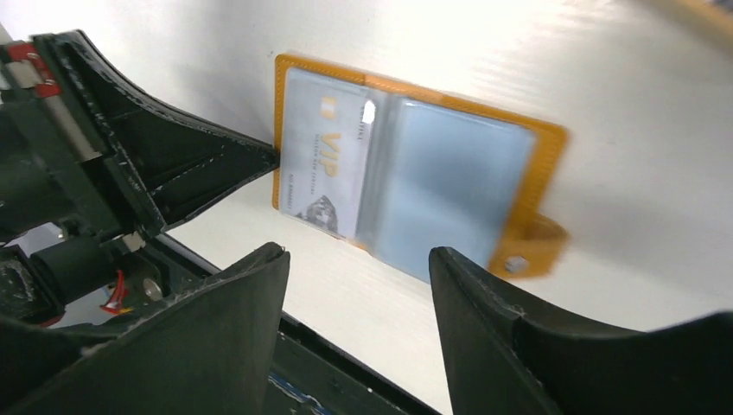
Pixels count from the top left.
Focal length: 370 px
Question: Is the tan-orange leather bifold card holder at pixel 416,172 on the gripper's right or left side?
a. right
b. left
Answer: a. right

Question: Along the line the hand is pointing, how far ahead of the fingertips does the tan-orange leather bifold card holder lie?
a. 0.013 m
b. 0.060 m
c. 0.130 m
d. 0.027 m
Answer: b. 0.060 m

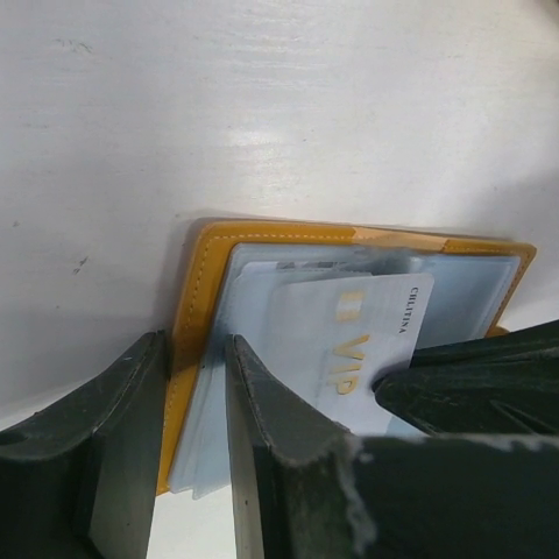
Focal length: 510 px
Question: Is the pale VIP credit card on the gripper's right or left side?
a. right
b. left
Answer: a. right

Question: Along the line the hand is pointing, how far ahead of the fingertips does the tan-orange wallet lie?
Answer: 0.016 m

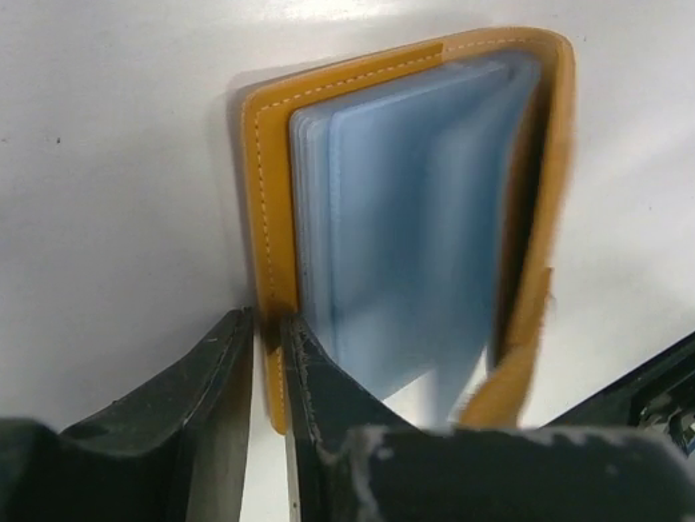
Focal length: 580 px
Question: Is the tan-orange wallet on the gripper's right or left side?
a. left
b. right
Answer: b. right

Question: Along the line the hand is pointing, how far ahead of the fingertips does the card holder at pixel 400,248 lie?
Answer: 0.019 m

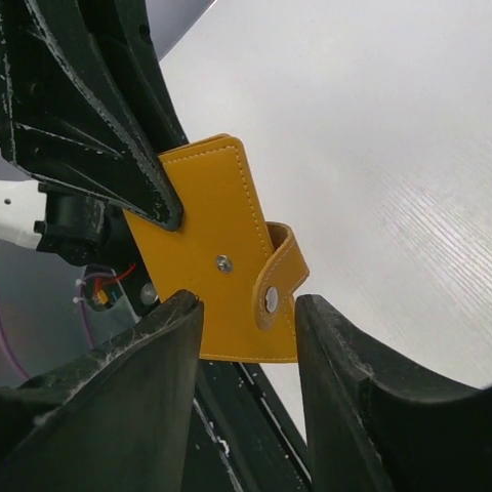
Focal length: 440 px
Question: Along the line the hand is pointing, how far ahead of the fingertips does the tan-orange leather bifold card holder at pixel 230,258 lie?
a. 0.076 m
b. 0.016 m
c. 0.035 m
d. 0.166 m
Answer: c. 0.035 m

